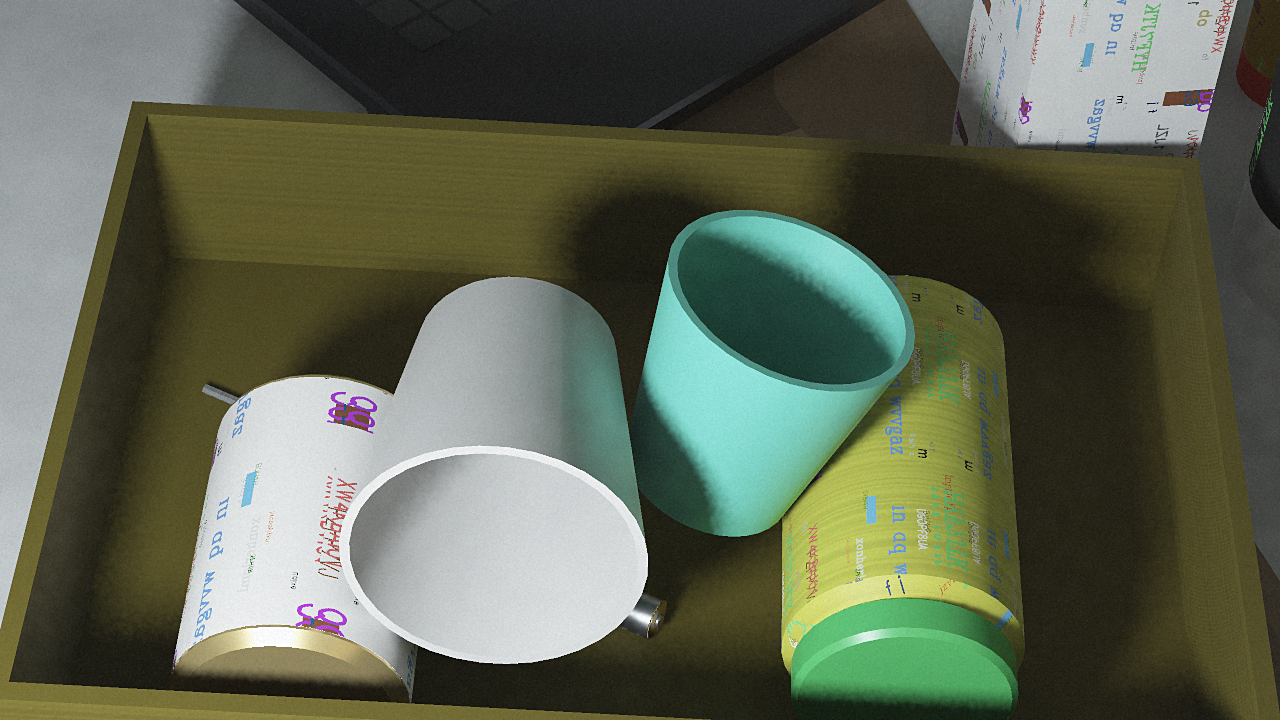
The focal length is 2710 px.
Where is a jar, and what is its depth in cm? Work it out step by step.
Location: (913, 539)
Edges: (798, 497), (1014, 497)
Size in pixels = 1014 − 798 = 216 px
Physical size ≈ 7.0 cm
Distance = focal length × physical size ÷ size in pixels = 2710 × 7.0 ÷ 216 = 87.8 cm
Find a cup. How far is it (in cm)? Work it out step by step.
Location: (737, 412)
Edges: (659, 298), (839, 445)
Size in pixels = √((839 − 659)² + (445 − 298)²) = 232 px
Physical size ≈ 7.2 cm
Distance = focal length × physical size ÷ size in pixels = 2710 × 7.2 ÷ 232 = 84.1 cm
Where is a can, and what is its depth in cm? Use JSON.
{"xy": [287, 553], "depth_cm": 82.5}
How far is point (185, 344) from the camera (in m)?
0.983
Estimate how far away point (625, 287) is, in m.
1.010
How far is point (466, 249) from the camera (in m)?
1.003
